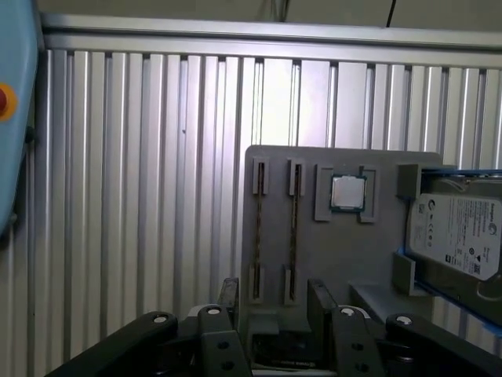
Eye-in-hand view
[request] Width across the square silver processor, please.
[reply] 3.3 cm
[request] What is the distance between the camera and the square silver processor?
[reply] 31.2 cm
